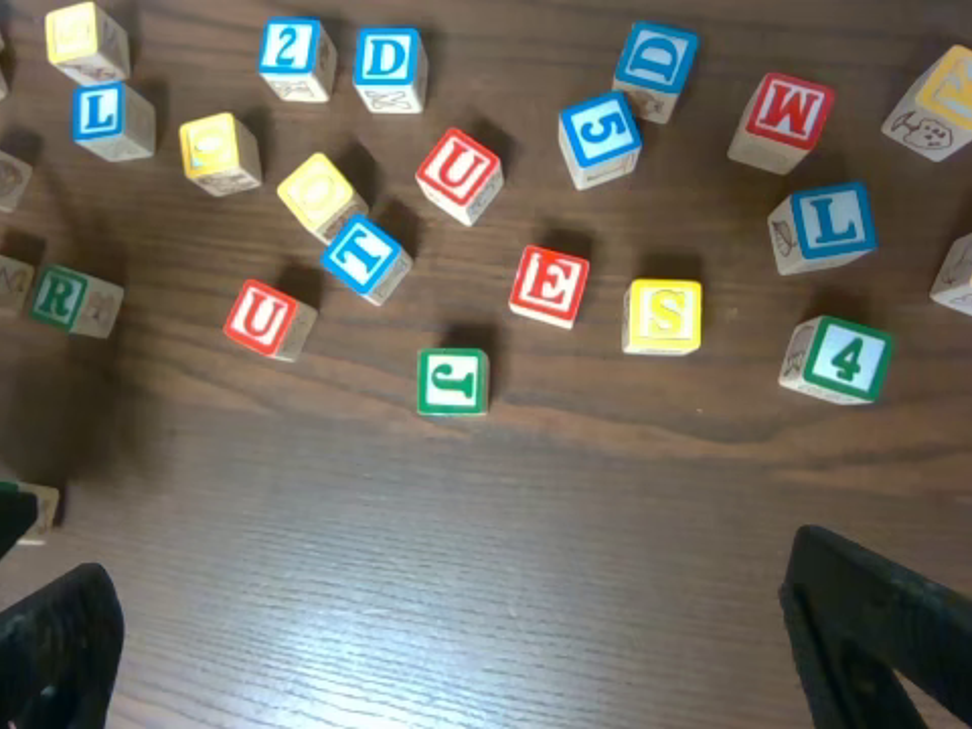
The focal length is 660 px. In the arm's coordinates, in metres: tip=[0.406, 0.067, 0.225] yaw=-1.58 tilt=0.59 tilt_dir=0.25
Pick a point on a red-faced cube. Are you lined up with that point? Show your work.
Red-faced cube: pixel (547, 292)
Spot straight below the gripper: (511, 499)
Error right in the picture ≈ 0.019 m
Error up in the picture ≈ 0.094 m
Picture right, in the arm's axes = (cos(yaw), sin(yaw)) = (cos(-1.58), sin(-1.58)) = (-0.009, -1.000)
Picture up, in the arm's axes = (-sin(yaw), cos(yaw)) = (1.000, -0.009)
Move = error right · picture right + error up · picture up = 0.019 · (-0.009, -1.000) + 0.094 · (1.000, -0.009) = (0.094, -0.020) m
Goal = tip + move = (0.406, 0.067) + (0.094, -0.020) = (0.500, 0.047) m
Length of the move = √(0.094² + (-0.020)²) = 0.096 m
Lined up (within 0.02 m)? 0.096 ≥ 0.02, so no
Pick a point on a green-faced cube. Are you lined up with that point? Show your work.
Green-faced cube: pixel (839, 351)
Spot straight below the gripper: (511, 499)
Error right in the picture ≈ 0.139 m
Error up in the picture ≈ 0.065 m
Picture right, in the arm's axes = (cos(yaw), sin(yaw)) = (cos(-1.58), sin(-1.58)) = (-0.009, -1.000)
Picture up, in the arm's axes = (-sin(yaw), cos(yaw)) = (1.000, -0.009)
Move = error right · picture right + error up · picture up = 0.139 · (-0.009, -1.000) + 0.065 · (1.000, -0.009) = (0.064, -0.140) m
Goal = tip + move = (0.406, 0.067) + (0.064, -0.140) = (0.470, -0.073) m
Length of the move = √(0.064² + (-0.140)²) = 0.154 m
Lined up (within 0.02 m)? 0.154 ≥ 0.02, so no
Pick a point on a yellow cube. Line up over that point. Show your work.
Yellow cube: pixel (665, 302)
Spot straight below the gripper: (511, 499)
Error right in the picture ≈ 0.069 m
Error up in the picture ≈ 0.089 m
Picture right, in the arm's axes = (cos(yaw), sin(yaw)) = (cos(-1.58), sin(-1.58)) = (-0.009, -1.000)
Picture up, in the arm's axes = (-sin(yaw), cos(yaw)) = (1.000, -0.009)
Move = error right · picture right + error up · picture up = 0.069 · (-0.009, -1.000) + 0.089 · (1.000, -0.009) = (0.088, -0.070) m
Goal = tip + move = (0.406, 0.067) + (0.088, -0.070) = (0.494, -0.003) m
Length of the move = √(0.088² + (-0.070)²) = 0.112 m
Lined up already (within 0.02 m)? 0.112 ≥ 0.02, so no
